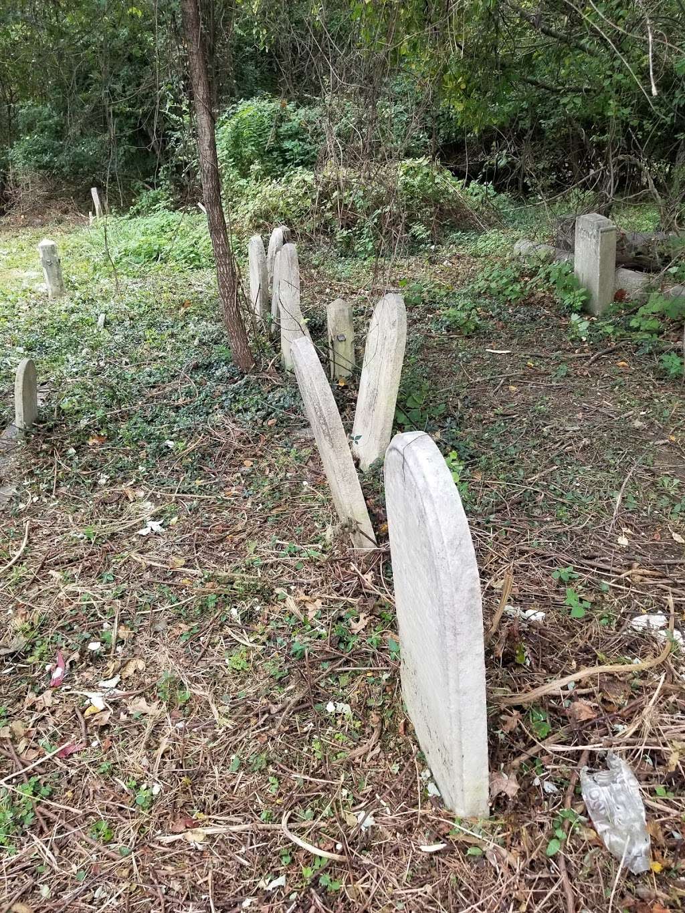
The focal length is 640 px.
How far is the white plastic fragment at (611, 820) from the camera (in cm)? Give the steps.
Edges: (607, 754), (649, 869)
Real span ≈ 37.5 cm
Span in pixels = √((649 − 607)² + (869 − 754)²) = 122 px
Depth = focal length × real span / span in pixels = 640 × 37.5 / 122 = 196.7 cm
